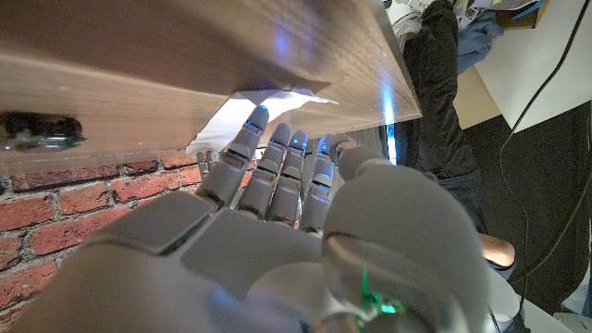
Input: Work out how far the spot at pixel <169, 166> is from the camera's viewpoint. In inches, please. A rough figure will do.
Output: 28 in
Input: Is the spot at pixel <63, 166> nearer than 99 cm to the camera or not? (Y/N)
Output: Y
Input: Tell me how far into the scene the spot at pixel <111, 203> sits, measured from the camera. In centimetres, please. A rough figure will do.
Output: 57 cm
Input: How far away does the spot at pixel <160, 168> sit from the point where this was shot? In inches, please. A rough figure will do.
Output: 27 in
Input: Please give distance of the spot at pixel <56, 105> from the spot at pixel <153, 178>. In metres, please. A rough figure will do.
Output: 0.63 m
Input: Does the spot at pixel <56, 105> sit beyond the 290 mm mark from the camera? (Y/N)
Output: N
